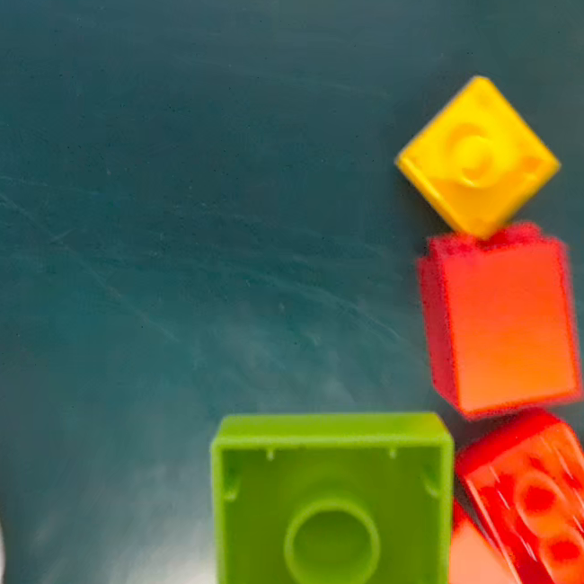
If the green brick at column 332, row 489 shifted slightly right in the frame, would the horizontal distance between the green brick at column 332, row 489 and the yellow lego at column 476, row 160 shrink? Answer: yes
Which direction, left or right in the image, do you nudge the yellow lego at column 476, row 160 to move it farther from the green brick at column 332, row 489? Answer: right
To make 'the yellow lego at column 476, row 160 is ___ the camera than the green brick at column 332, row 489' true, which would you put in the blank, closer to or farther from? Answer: farther from
